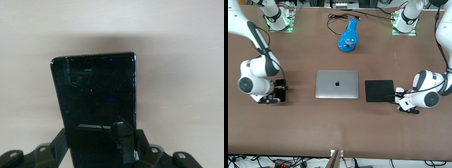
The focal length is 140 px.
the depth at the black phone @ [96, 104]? Depth: 12.0 cm.
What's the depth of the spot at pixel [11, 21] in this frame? Looks like 16.5 cm.
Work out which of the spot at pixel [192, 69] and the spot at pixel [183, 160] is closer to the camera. The spot at pixel [183, 160] is nearer the lens.
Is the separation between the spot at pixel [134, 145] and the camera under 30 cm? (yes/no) yes
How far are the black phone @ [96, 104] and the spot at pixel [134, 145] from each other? 5.6 cm
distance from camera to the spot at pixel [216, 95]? Approximately 18.7 cm.
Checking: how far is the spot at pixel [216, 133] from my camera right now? Looks like 21.0 cm.
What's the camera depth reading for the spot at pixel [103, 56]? Its depth is about 10.6 cm.
